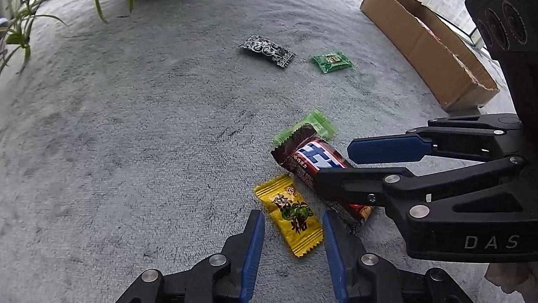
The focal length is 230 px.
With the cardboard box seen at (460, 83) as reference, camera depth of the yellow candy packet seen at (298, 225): closer.
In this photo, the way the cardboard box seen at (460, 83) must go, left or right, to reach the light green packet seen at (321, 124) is left.
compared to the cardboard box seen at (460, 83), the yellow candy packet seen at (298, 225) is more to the left in this shot.
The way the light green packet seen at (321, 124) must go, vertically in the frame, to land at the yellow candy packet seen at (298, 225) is down.
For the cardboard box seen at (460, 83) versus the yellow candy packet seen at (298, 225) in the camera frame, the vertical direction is up.
